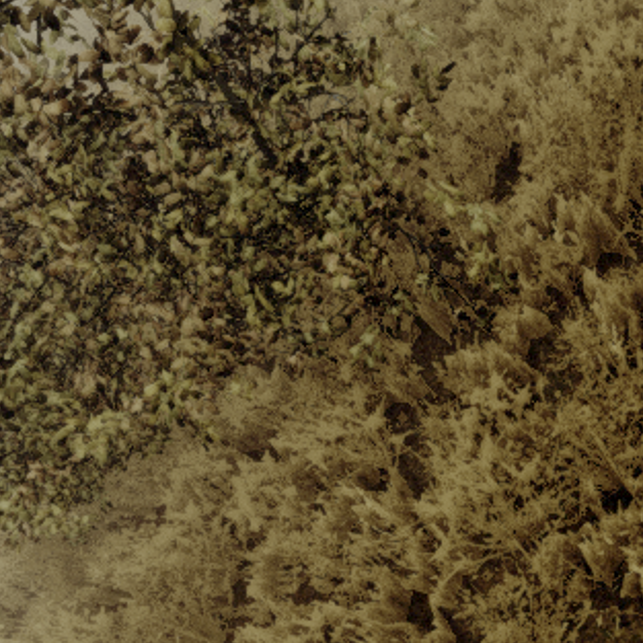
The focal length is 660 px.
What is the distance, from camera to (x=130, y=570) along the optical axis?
4111 millimetres

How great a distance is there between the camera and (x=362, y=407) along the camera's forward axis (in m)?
3.91

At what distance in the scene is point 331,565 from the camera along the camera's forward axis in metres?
3.70

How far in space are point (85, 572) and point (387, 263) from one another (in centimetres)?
339

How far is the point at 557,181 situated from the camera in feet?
13.6

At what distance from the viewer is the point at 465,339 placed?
4.23 meters

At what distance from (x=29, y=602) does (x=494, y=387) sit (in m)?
4.69

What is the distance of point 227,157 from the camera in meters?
3.45

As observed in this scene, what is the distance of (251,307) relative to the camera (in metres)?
3.12

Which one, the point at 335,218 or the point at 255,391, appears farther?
the point at 255,391

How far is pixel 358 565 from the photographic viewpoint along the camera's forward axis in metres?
3.75

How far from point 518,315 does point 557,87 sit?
173 centimetres

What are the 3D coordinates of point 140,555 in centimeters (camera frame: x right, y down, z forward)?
(-116, 154, 426)

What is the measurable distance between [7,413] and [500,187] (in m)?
3.49

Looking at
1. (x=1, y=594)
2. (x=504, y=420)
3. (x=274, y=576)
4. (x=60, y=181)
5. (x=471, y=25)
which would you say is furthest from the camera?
(x=1, y=594)

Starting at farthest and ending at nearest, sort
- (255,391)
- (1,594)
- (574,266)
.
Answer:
(1,594) → (255,391) → (574,266)

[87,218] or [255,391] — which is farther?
[255,391]

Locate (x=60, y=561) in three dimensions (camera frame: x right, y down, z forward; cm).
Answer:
(-188, 178, 486)

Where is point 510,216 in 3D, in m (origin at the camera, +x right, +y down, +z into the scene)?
(1.20, -0.63, 4.15)

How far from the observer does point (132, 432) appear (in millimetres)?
3183

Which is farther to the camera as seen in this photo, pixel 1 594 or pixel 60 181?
pixel 1 594

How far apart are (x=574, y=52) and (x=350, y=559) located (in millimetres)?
3661

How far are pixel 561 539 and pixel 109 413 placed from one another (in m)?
2.16
